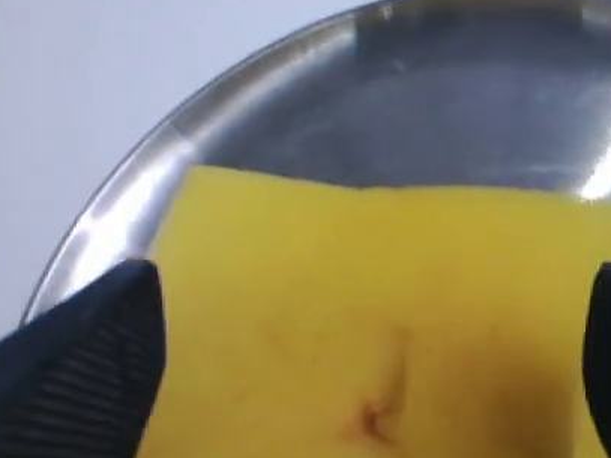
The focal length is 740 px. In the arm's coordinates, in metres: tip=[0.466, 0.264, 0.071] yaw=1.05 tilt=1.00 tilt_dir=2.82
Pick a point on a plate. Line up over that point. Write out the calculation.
Plate: at (517, 101)
Spot straight below the gripper: (425, 417)
Gap right in the picture ≈ 0.026 m
Gap up in the picture ≈ 0.124 m
Picture right, in the arm's axes = (cos(yaw), sin(yaw)) = (cos(1.05), sin(1.05)) = (0.498, 0.867)
Picture up, in the arm's axes = (-sin(yaw), cos(yaw)) = (-0.867, 0.498)
Move = gap right × picture right + gap up × picture up = 0.026 × (0.498, 0.867) + 0.124 × (-0.867, 0.498) = (-0.095, 0.084) m
Target = tip + move = (0.466, 0.264) + (-0.095, 0.084) = (0.371, 0.348) m
Length of the move = √((-0.095)² + 0.084²) = 0.127 m
Already lined up (within 0.02 m)? 0.127 ≥ 0.02, so no
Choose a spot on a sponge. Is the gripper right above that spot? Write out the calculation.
Sponge: at (397, 251)
Spot straight below the gripper: (425, 417)
Gap right in the picture ≈ -0.005 m
Gap up in the picture ≈ 0.039 m
Picture right, in the arm's axes = (cos(yaw), sin(yaw)) = (cos(1.05), sin(1.05)) = (0.498, 0.867)
Picture up, in the arm's axes = (-sin(yaw), cos(yaw)) = (-0.867, 0.498)
Move = gap right × picture right + gap up × picture up = -0.005 × (0.498, 0.867) + 0.039 × (-0.867, 0.498) = (-0.036, 0.015) m
Target = tip + move = (0.466, 0.264) + (-0.036, 0.015) = (0.430, 0.279) m
Length of the move = √((-0.036)² + 0.015²) = 0.039 m
Lined up (within 0.02 m)? 0.039 ≥ 0.02, so no
